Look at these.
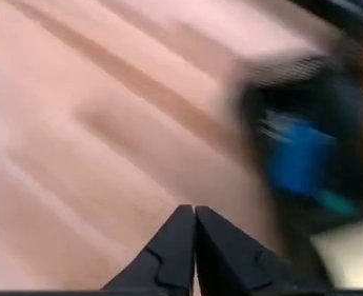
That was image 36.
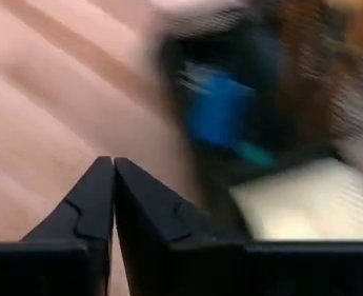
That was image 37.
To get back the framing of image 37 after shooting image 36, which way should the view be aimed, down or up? down
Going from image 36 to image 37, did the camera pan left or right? right
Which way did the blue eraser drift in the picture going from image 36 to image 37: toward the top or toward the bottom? toward the top
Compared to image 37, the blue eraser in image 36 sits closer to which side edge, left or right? right
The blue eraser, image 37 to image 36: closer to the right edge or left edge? right edge
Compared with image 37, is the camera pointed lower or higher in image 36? higher
